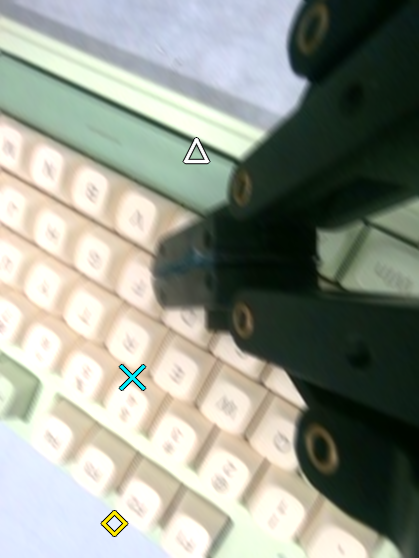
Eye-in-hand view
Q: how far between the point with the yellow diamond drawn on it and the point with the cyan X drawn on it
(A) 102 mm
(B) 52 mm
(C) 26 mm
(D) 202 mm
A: A
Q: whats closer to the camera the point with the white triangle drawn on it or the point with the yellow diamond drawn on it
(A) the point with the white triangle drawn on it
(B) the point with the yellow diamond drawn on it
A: A
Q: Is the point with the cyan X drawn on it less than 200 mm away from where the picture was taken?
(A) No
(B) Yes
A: B
